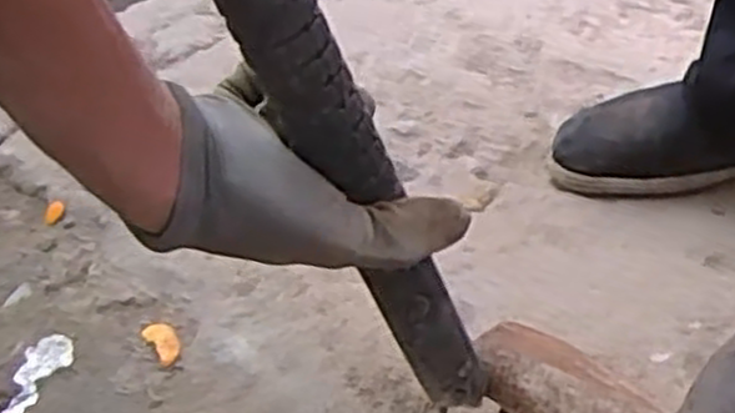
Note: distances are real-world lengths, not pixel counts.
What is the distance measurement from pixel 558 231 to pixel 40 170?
1.450 ft

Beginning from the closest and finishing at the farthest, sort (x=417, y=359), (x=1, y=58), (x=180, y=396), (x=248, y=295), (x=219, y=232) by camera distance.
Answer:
(x=1, y=58) → (x=219, y=232) → (x=417, y=359) → (x=180, y=396) → (x=248, y=295)

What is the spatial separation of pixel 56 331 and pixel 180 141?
1.150ft

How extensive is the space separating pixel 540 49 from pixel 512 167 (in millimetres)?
187

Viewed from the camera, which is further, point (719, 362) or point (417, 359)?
point (417, 359)

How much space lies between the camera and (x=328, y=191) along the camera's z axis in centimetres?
38.3

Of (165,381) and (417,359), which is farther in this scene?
(165,381)

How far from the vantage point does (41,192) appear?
2.631 ft

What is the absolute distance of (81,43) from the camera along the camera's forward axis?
330 mm

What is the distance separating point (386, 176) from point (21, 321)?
381 mm

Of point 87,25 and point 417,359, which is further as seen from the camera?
point 417,359

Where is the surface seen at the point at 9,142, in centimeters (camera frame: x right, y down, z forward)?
(-32.8, -5.8, 86.4)

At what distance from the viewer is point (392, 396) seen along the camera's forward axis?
58.0 centimetres

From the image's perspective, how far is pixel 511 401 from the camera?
0.479 meters

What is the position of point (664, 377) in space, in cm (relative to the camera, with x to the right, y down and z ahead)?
(17.5, 10.1, 57.0)

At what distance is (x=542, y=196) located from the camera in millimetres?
713

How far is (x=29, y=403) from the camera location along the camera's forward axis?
1.993 ft

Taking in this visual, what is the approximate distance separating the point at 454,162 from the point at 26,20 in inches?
19.44

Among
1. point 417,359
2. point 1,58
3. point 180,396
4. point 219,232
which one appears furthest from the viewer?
point 180,396

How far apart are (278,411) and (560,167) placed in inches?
11.33

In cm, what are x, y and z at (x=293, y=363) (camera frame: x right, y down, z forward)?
(-4.7, 10.1, 61.2)

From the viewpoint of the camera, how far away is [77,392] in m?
0.615

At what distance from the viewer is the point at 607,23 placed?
902 millimetres
